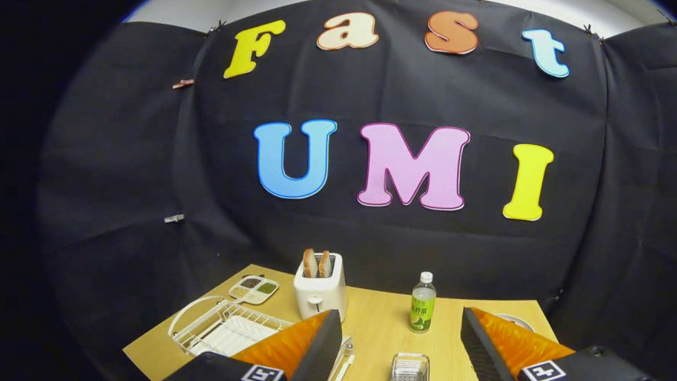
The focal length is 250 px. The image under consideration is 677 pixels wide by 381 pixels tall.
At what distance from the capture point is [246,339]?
0.520m

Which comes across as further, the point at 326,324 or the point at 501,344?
the point at 326,324

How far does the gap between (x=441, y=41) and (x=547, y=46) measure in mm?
415

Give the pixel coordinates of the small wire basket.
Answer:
(409, 376)

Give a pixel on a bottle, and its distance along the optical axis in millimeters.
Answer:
[422,303], 512 millimeters

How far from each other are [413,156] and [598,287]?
895mm

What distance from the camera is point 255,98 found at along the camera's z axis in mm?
934

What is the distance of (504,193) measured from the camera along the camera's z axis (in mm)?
671

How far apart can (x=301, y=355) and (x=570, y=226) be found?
3.160 ft

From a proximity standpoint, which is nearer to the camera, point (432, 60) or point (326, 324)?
point (326, 324)

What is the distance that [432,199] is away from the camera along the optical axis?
29.76 inches

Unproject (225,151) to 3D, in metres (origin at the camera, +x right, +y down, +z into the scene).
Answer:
(-0.504, -0.201, 1.018)

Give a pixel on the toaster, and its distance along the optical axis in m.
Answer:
[321, 288], 0.574 m

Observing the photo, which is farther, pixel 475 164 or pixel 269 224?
pixel 269 224

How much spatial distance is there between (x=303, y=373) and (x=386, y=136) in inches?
30.63

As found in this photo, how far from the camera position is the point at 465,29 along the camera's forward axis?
2.071 ft

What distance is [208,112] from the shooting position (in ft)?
3.410

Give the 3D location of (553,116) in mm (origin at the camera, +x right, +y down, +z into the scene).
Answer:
(678, -314, 571)

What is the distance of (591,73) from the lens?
0.462m

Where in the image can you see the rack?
(225, 326)

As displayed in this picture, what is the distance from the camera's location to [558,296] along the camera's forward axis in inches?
24.60
